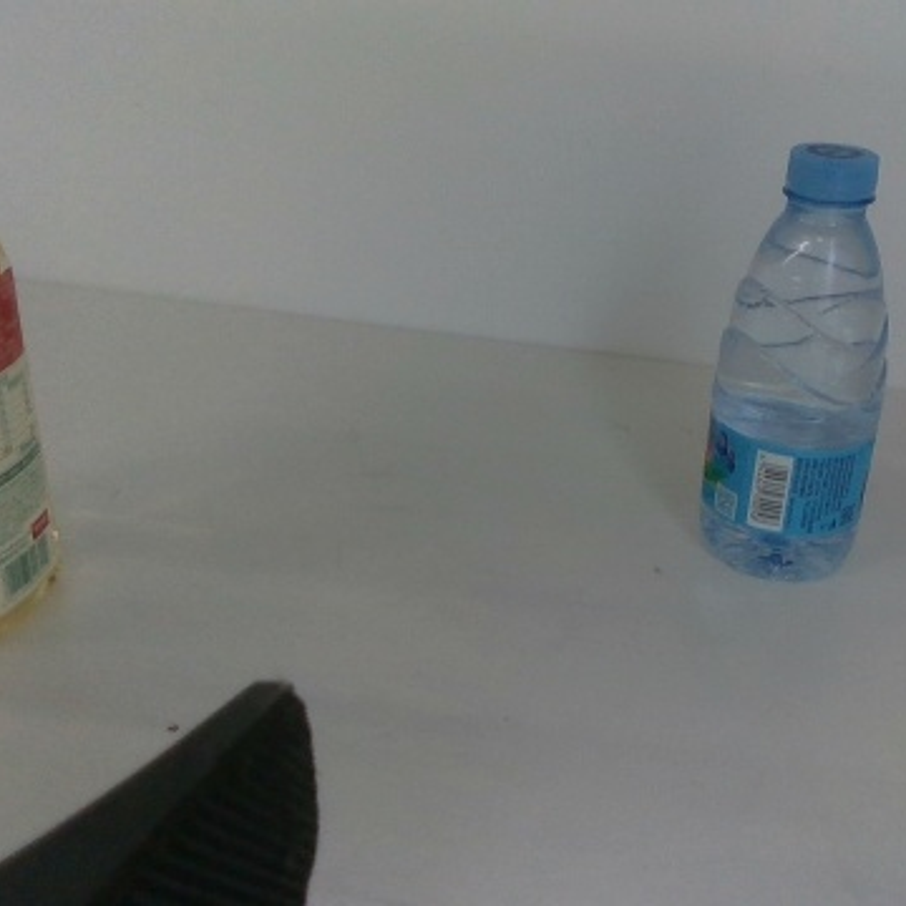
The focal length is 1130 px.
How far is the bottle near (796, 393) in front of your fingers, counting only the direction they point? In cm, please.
approximately 30.6 cm
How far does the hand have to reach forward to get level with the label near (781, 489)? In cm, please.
approximately 31.0 cm
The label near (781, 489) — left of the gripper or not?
no
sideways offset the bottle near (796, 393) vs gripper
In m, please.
right 0.067 m
